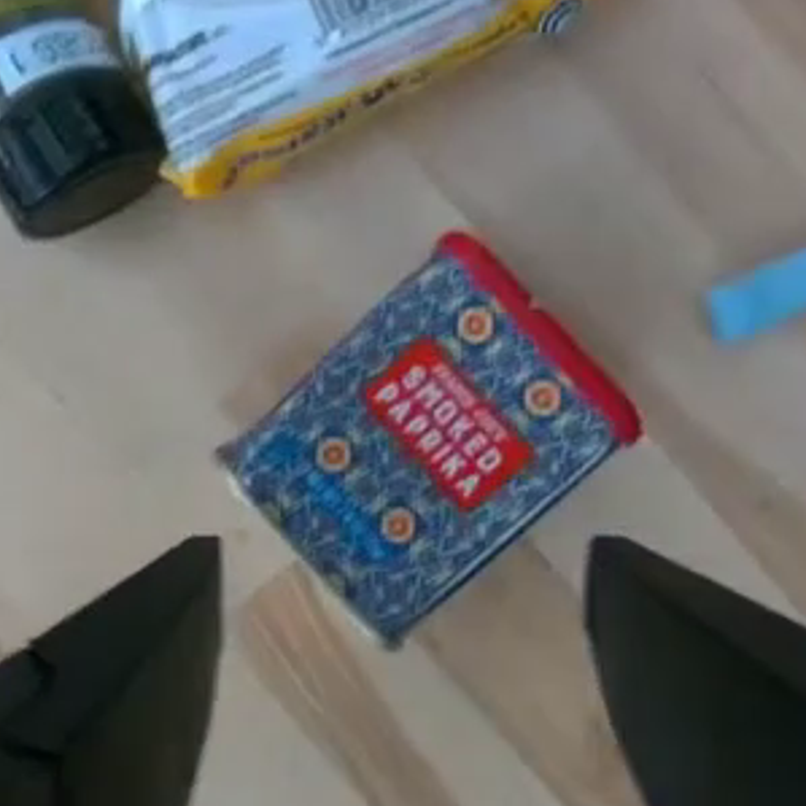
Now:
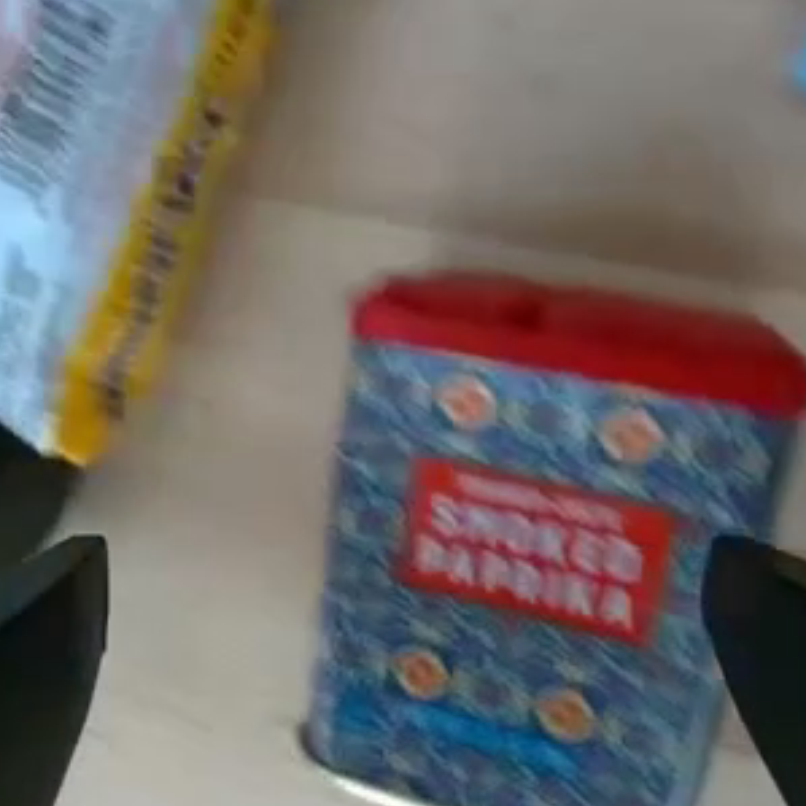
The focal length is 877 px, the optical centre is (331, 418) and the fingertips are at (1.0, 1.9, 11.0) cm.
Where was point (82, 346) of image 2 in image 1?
[262, 133]
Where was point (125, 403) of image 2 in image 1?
[234, 181]
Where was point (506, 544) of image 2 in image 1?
[433, 413]
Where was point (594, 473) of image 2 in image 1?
[508, 404]
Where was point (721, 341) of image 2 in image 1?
[612, 384]
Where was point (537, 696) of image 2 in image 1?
[389, 506]
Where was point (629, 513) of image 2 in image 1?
[510, 438]
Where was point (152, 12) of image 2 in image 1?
out of view
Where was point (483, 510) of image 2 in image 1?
[437, 389]
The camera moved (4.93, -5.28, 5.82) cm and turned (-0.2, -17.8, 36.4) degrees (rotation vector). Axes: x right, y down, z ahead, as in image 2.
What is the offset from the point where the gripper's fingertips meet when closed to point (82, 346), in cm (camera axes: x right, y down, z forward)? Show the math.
Match in image 1: (262, 133)
Lens distortion: small
With the camera's turn undone = (262, 133) rotated by (0.2, 17.8, -36.4) degrees = (361, 144)
Disparity in x = 361 - 82 = 279 px
Pixels from centre = 361 - 331 = 30 px
Depth = (focal length · move right - pixels from centre · move ahead) / disparity = (877 · 4.93 - 30 · 5.82) / 279 = (4323.61 - 174.6) / 279 = 4149.01 / 279 = 14.9 cm
Right of the camera = (x - centre x) · depth / focal length = (82 - 331) · 14.9 / 877 = -4.2 cm
Down from the camera = (y - centre y) · depth / focal length = (346 - 418) · 14.9 / 877 = -1.2 cm
From the fingertips = (right, down, depth) - fingertips = (-4.2, -1.2, 14.9) - (1.0, 1.9, 11.0) = (-5.2, -3.1, 3.9) cm
Is that point where the fingertips would close? no
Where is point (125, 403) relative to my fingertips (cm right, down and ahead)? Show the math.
Match in image 1: (234, 181)
Lens distortion: small
With the camera's turn undone = (234, 181) rotated by (0.2, 17.8, -36.4) degrees = (368, 200)
Disparity in x = 368 - 125 = 243 px
Pixels from centre = 368 - 331 = 37 px
Depth = (focal length · move right - pixels from centre · move ahead) / disparity = (877 · 4.93 - 37 · 5.82) / 243 = (4323.61 - 215.34) / 243 = 4108.27 / 243 = 16.9 cm
Right of the camera = (x - centre x) · depth / focal length = (125 - 331) · 16.9 / 877 = -4.0 cm
Down from the camera = (y - centre y) · depth / focal length = (403 - 418) · 16.9 / 877 = -0.3 cm
From the fingertips = (right, down, depth) - fingertips = (-4.0, -0.3, 16.9) - (1.0, 1.9, 11.0) = (-5.0, -2.2, 5.9) cm
Is that point where the fingertips would close? no
